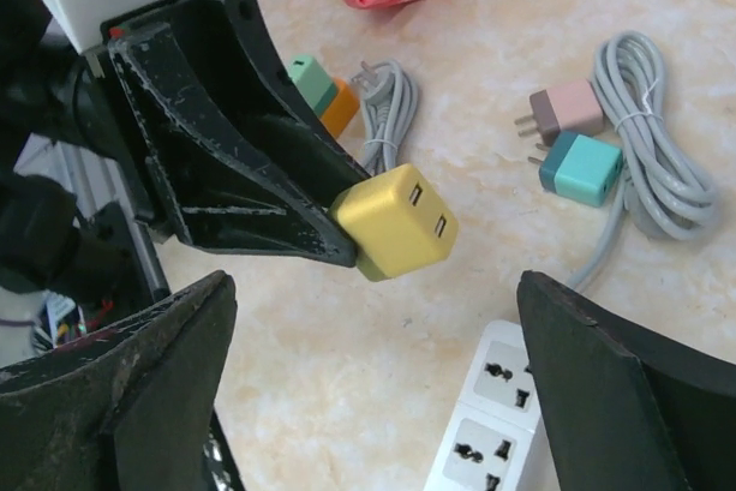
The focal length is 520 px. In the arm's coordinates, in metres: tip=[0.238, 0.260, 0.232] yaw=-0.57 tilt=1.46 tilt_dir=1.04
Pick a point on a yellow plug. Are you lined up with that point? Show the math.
Yellow plug: pixel (392, 213)
Spot straight below the gripper: (503, 414)
Error right in the picture: about -0.009 m
Error up in the picture: about 0.046 m
Picture right, in the arm's axes = (cos(yaw), sin(yaw)) = (cos(-0.57), sin(-0.57)) = (0.842, -0.540)
Picture up, in the arm's axes = (-sin(yaw), cos(yaw)) = (0.540, 0.842)
Move = error right * picture right + error up * picture up = -0.009 * (0.842, -0.540) + 0.046 * (0.540, 0.842) = (0.017, 0.044) m
New position = tip + move = (0.238, 0.260) + (0.017, 0.044) = (0.255, 0.304) m
Length of the move = sqrt(0.017^2 + 0.044^2) = 0.047 m
Lined up (within 0.02 m)? 0.047 >= 0.02, so no
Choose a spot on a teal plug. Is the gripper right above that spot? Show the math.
Teal plug: pixel (579, 169)
Spot straight below the gripper: (503, 414)
Error right in the picture: about 0.071 m
Error up in the picture: about 0.152 m
Picture right, in the arm's axes = (cos(yaw), sin(yaw)) = (cos(-0.57), sin(-0.57)) = (0.842, -0.540)
Picture up, in the arm's axes = (-sin(yaw), cos(yaw)) = (0.540, 0.842)
Move = error right * picture right + error up * picture up = 0.071 * (0.842, -0.540) + 0.152 * (0.540, 0.842) = (0.142, 0.090) m
New position = tip + move = (0.238, 0.260) + (0.142, 0.090) = (0.380, 0.350) m
Length of the move = sqrt(0.142^2 + 0.090^2) = 0.168 m
Lined up (within 0.02 m)? 0.168 >= 0.02, so no
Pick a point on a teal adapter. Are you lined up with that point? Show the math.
Teal adapter: pixel (313, 83)
Spot straight below the gripper: (503, 414)
Error right in the picture: about -0.126 m
Error up in the picture: about 0.279 m
Picture right, in the arm's axes = (cos(yaw), sin(yaw)) = (cos(-0.57), sin(-0.57)) = (0.842, -0.540)
Picture up, in the arm's axes = (-sin(yaw), cos(yaw)) = (0.540, 0.842)
Move = error right * picture right + error up * picture up = -0.126 * (0.842, -0.540) + 0.279 * (0.540, 0.842) = (0.045, 0.303) m
New position = tip + move = (0.238, 0.260) + (0.045, 0.303) = (0.283, 0.563) m
Length of the move = sqrt(0.045^2 + 0.303^2) = 0.306 m
Lined up (within 0.02 m)? 0.306 >= 0.02, so no
